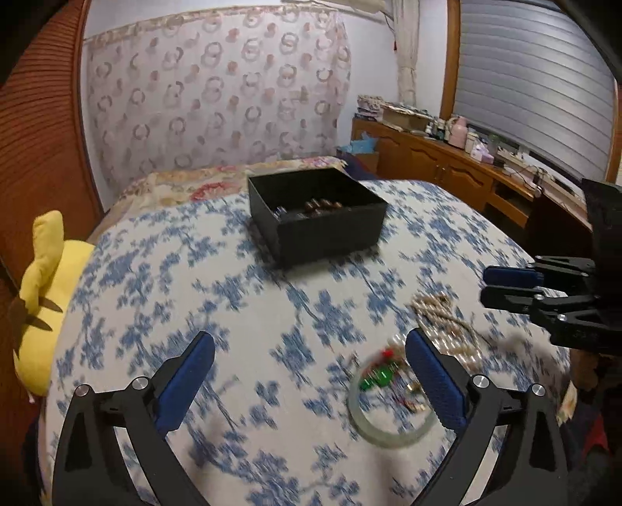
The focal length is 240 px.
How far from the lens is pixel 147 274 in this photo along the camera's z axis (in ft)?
0.728

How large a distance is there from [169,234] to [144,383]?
27.1 centimetres

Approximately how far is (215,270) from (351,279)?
5.46 inches

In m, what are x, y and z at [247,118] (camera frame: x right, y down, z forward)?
(-0.527, -1.228, 1.690)

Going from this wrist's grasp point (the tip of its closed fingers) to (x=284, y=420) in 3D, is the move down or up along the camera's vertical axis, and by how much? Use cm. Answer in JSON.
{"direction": "down", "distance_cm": 6.5}

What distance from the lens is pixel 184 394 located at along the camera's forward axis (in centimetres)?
7.1

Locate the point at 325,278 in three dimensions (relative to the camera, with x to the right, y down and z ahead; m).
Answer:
(0.015, 0.013, 0.236)

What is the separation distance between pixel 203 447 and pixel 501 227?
1.581 m

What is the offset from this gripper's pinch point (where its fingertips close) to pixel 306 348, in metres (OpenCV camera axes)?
(-0.003, 0.029, 0.044)

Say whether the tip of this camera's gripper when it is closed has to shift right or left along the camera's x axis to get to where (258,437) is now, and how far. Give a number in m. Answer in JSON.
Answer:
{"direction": "left", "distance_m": 0.033}

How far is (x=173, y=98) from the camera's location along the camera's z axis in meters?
1.317

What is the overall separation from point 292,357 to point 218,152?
2064 mm

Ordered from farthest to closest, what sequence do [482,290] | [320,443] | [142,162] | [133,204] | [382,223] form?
[142,162], [133,204], [382,223], [482,290], [320,443]

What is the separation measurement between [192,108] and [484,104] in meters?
2.283

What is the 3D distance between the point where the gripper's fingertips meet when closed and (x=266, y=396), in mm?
63

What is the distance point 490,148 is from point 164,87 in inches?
96.80

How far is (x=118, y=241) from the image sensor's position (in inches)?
10.49

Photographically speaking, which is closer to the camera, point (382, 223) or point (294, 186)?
point (382, 223)

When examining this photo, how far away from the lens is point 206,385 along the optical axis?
143 mm

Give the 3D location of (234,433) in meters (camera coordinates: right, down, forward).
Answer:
(-0.048, 0.108, 0.119)

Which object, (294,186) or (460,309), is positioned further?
(294,186)

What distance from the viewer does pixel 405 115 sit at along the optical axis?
1.435 metres

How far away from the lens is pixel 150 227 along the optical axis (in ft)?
0.966

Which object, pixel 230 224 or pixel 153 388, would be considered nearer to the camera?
pixel 153 388

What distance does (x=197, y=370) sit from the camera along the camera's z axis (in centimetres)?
8.6

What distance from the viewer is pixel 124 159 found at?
1411 mm

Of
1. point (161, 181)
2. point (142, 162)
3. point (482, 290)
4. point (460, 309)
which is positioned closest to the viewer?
point (482, 290)
